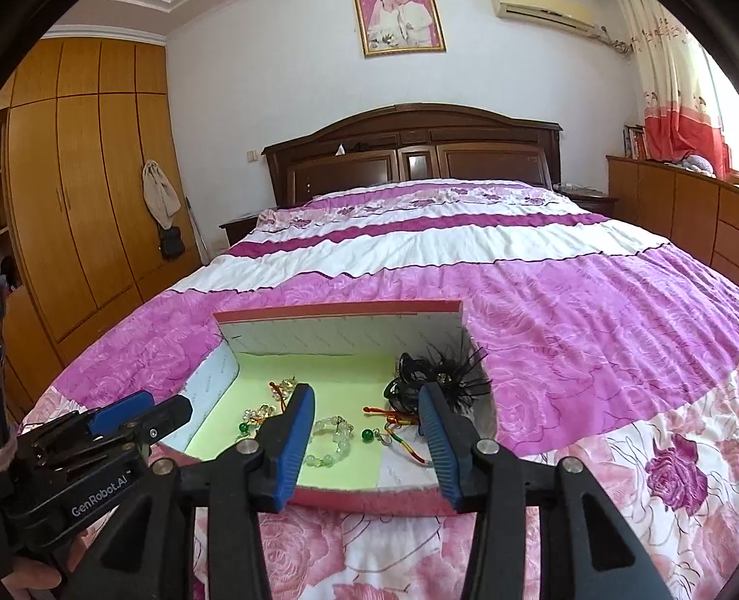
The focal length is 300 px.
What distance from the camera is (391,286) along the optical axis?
492 mm

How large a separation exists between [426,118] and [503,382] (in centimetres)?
188.4

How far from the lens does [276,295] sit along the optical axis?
0.503 m

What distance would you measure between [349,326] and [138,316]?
1.886 feet

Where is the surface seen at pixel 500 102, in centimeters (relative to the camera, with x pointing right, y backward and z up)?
(87.0, -153.0, 133.3)

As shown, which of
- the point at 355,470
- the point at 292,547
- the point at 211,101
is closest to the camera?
the point at 292,547

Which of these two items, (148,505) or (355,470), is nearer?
(148,505)

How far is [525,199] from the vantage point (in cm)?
118.5

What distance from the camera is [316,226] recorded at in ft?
3.849

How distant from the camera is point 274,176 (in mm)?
1929

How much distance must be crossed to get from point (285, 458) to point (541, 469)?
0.075 meters

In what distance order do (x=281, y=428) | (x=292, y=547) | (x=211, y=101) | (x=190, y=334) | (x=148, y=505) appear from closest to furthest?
(x=148, y=505) → (x=281, y=428) → (x=292, y=547) → (x=190, y=334) → (x=211, y=101)

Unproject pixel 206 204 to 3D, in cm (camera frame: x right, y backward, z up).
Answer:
(-133.6, -210.6, 80.2)

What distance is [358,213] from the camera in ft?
4.120

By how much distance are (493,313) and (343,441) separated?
0.245 m

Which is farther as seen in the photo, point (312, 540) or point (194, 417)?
point (194, 417)

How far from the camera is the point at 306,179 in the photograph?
1847mm

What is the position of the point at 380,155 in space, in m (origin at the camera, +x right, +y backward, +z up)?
(0.073, -1.740, 0.922)

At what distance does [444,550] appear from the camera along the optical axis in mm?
134

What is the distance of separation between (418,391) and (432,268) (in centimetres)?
35.3

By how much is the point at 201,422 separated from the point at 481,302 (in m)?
0.379

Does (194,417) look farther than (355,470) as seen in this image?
Yes

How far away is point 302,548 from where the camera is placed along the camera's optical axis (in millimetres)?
147
